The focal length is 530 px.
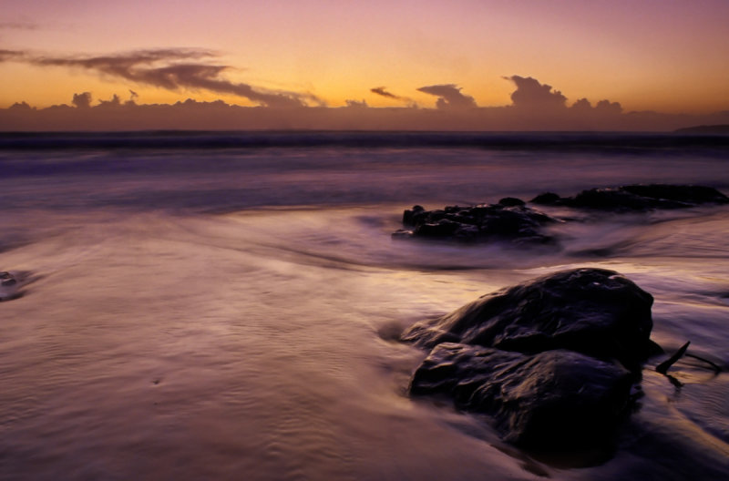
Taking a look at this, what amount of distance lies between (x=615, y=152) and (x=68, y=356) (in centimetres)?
4683

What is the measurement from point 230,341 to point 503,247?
505 centimetres

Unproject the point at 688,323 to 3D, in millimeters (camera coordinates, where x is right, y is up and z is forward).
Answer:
(2392, -616, 3928)

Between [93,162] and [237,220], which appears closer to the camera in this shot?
[237,220]

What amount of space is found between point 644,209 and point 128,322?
10.3 m

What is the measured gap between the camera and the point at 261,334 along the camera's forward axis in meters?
3.95

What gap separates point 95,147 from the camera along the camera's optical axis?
162 ft

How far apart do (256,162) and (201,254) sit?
2524 centimetres

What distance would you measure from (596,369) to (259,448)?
5.35 feet

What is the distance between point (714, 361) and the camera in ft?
10.7

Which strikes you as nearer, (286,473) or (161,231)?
(286,473)

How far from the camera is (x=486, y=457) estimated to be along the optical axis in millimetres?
2371

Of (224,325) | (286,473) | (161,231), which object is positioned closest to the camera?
(286,473)

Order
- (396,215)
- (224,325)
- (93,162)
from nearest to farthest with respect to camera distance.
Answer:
(224,325)
(396,215)
(93,162)

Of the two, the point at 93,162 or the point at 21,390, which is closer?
the point at 21,390

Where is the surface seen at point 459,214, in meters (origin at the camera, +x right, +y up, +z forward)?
(1.65, 0.45, 9.23)

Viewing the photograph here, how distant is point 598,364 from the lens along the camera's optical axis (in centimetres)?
258

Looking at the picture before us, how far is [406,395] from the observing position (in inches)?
117

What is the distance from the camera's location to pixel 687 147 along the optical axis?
5075cm

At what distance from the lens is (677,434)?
2.42 meters

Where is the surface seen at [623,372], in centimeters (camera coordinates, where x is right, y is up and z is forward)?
(125, -64, 257)

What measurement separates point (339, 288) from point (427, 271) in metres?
1.44

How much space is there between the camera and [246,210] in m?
12.8
